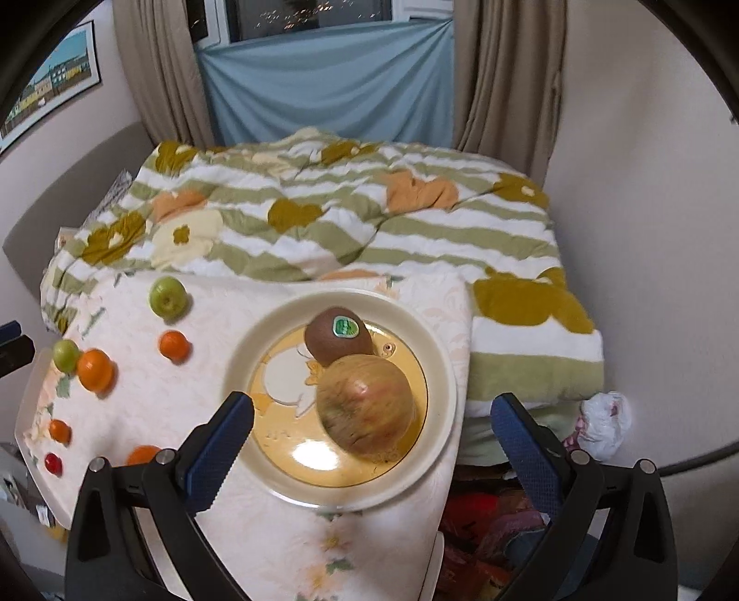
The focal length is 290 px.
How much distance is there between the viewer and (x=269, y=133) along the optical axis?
4.148ft

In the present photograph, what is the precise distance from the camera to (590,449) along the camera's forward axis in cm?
42.7

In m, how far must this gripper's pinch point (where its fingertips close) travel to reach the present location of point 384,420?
0.047

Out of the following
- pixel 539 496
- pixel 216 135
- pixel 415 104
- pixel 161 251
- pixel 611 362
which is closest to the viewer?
pixel 539 496

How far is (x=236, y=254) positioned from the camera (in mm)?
648

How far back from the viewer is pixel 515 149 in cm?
99.9

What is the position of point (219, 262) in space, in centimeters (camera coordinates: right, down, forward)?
(-37.2, -13.3, 62.3)

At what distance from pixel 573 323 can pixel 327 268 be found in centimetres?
48.0

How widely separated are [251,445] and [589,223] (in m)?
0.971

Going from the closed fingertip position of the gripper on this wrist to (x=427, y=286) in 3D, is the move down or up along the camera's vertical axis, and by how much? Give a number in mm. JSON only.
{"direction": "up", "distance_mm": 69}

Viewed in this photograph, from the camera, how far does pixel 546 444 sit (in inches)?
2.69

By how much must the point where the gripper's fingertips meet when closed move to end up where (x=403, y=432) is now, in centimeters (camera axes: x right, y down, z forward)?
(2.2, 4.1, 5.1)

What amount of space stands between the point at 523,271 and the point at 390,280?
0.408 meters

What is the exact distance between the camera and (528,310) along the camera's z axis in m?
0.404

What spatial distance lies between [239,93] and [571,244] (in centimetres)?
171.1

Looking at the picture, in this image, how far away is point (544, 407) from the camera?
41.7 cm

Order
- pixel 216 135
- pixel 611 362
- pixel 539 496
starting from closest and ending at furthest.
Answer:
pixel 539 496
pixel 611 362
pixel 216 135

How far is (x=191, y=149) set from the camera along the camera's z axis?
836 mm

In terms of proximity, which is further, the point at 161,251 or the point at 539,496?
the point at 161,251

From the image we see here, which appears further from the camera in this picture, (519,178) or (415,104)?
(415,104)

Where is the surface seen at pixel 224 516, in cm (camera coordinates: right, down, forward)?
(-12.7, 17.5, 17.8)

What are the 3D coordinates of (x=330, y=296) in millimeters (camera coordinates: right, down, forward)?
(-38, -19, 276)

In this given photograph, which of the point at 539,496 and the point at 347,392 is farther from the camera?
the point at 347,392

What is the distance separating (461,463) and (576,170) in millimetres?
971

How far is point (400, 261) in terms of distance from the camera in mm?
599

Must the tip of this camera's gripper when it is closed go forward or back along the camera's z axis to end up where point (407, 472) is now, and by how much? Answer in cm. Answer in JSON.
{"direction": "forward", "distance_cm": 5.2}

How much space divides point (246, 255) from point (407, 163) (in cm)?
60.6
